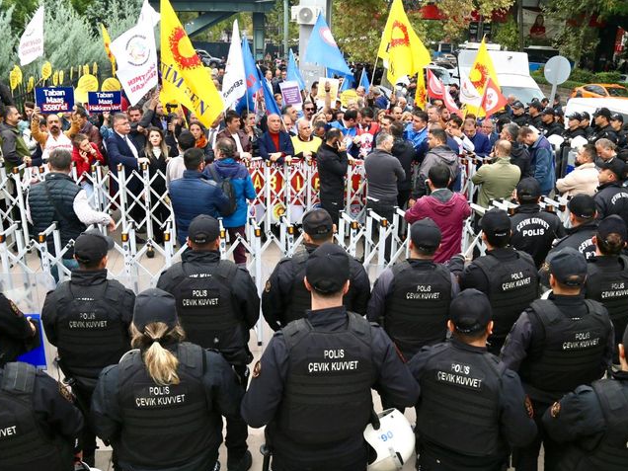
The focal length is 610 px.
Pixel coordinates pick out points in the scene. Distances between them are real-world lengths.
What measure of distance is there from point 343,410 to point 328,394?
14cm

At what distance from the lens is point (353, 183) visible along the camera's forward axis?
10.8 metres

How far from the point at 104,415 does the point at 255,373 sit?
35.0 inches

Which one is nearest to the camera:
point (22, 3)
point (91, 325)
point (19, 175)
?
point (91, 325)

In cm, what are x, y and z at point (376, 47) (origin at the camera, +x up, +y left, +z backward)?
(801, -268, -2583)

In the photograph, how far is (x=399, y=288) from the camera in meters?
4.87

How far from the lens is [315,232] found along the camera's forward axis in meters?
5.07

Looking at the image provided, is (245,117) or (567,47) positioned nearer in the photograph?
(245,117)

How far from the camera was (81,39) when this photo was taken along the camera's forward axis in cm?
2623

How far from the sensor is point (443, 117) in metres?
12.3

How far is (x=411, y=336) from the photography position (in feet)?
16.5

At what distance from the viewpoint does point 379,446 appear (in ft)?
12.6

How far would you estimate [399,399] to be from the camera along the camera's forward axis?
3.64 m

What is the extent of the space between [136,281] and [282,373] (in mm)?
3971

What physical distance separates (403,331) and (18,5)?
29.4m

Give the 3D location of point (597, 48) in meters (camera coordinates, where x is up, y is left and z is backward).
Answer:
(13.29, -20.22, -42.88)

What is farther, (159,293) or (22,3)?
(22,3)

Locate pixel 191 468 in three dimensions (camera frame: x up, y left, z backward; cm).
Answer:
(-140, 74, -368)

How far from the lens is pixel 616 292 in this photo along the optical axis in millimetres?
5165

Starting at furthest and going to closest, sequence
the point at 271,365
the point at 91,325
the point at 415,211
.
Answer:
the point at 415,211
the point at 91,325
the point at 271,365

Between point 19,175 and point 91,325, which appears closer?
point 91,325

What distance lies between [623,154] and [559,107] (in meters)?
8.85

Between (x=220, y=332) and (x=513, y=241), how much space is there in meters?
3.22
